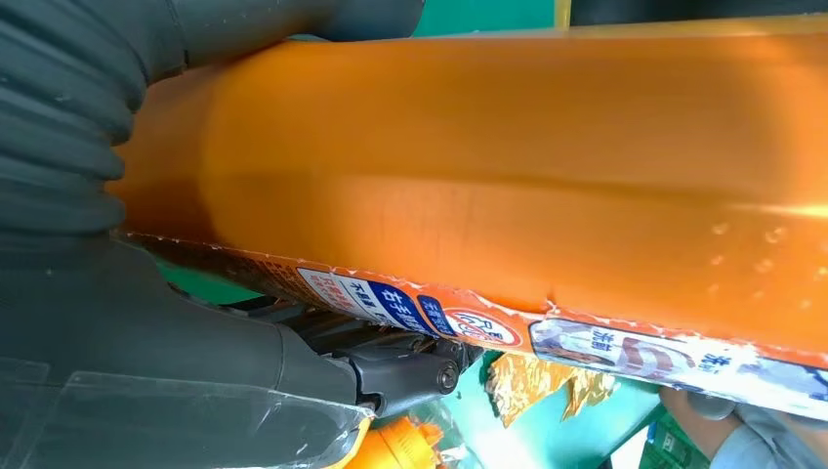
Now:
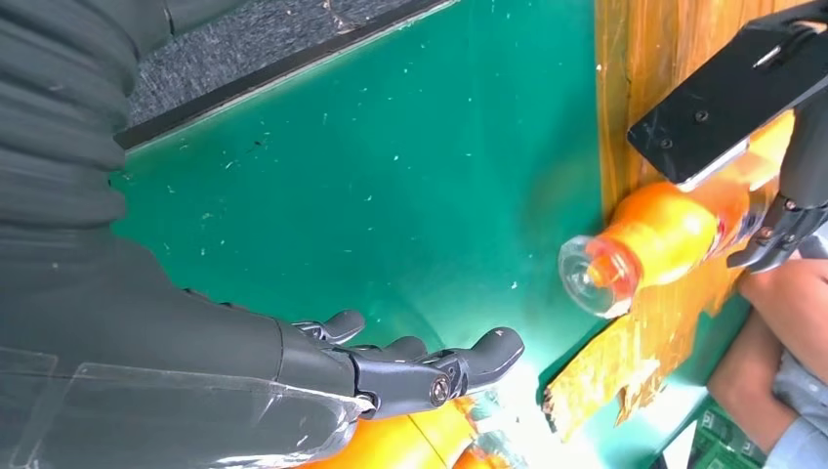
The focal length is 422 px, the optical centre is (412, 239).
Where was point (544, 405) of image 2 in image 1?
[487, 383]
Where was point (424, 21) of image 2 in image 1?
out of view
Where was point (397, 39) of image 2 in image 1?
out of view
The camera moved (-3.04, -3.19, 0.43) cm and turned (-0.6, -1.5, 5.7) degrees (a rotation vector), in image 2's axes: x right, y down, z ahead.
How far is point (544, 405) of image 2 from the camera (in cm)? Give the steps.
Match in image 1: (487, 383)
Lens distortion: small
Without the rotation = (487, 383) rotated by (0.6, 1.5, -5.7) degrees = (512, 370)
Shift in y = 370 - 405 = -35 px
Pixels from centre = 370 - 239 = 131 px
Depth = (focal length * move down - pixels from centre * move ahead) / shift = (422 * (-3.19) - 131 * 0.43) / (-35) = (-1346.18 - 56.33) / (-35) = -1402.51 / (-35) = 40.1 cm
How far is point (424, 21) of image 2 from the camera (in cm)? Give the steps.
Match in image 1: out of view, so can't triangulate
Depth ~ 20.3 cm
